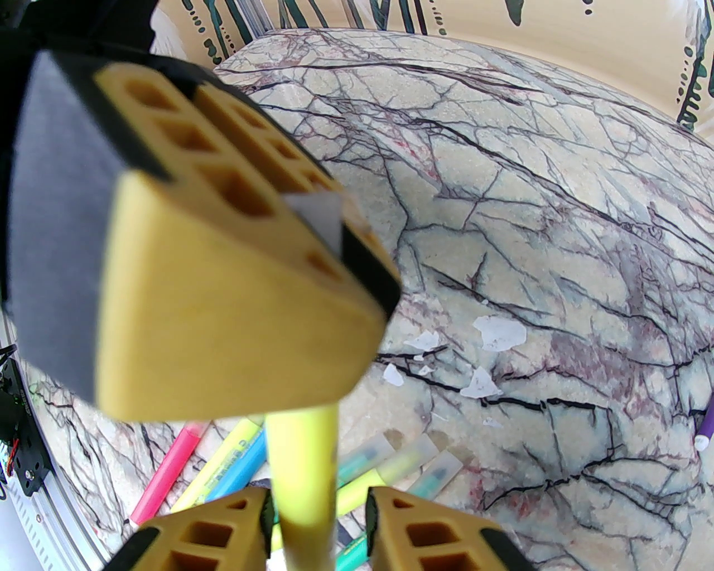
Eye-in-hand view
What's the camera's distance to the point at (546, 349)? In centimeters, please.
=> 20.2 cm
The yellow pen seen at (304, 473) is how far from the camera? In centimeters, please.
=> 7.3 cm
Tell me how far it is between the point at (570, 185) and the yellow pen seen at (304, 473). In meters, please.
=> 0.303 m
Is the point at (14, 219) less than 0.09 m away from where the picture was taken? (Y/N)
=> Y
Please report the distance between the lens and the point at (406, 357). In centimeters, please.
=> 23.1 cm
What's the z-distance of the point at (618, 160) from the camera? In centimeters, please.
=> 24.4 cm
